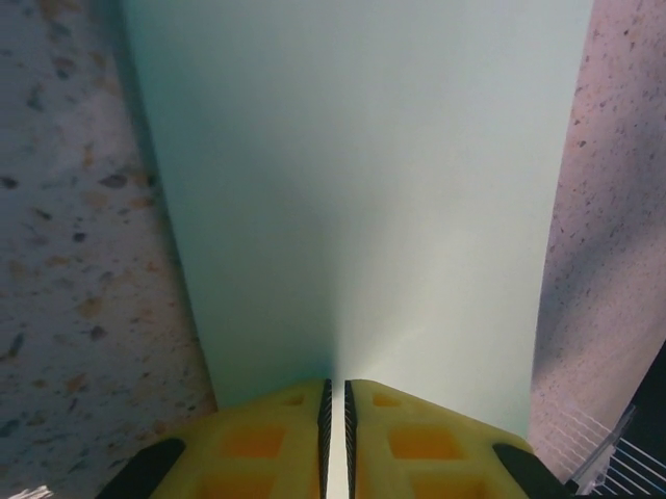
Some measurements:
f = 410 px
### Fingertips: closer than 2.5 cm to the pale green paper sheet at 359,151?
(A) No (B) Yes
(A)

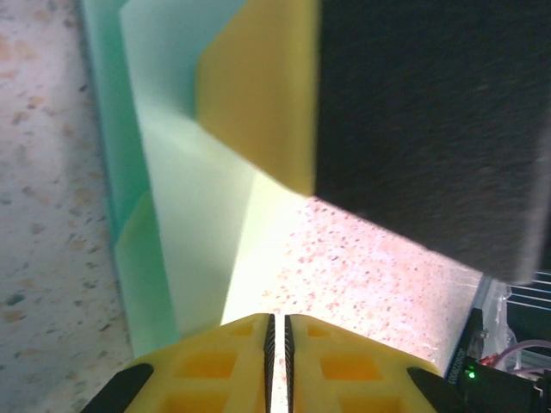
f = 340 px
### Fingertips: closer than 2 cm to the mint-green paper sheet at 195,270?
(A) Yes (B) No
(B)

